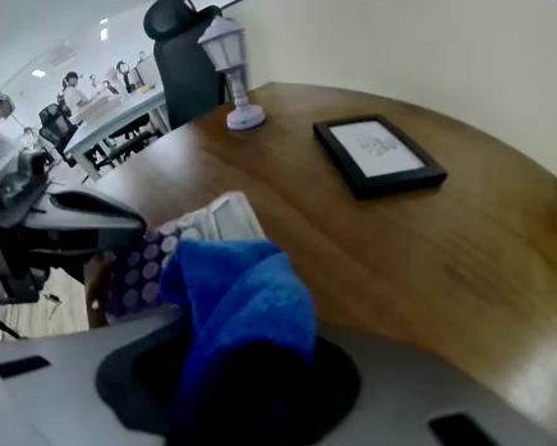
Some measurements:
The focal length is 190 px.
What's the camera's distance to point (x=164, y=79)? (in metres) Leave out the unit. 0.654
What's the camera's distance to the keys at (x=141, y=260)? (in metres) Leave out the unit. 0.140
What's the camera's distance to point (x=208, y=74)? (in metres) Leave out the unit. 0.510
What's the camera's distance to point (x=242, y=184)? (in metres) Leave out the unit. 0.232
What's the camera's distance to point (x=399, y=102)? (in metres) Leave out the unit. 0.327
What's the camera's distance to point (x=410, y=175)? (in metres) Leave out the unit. 0.191
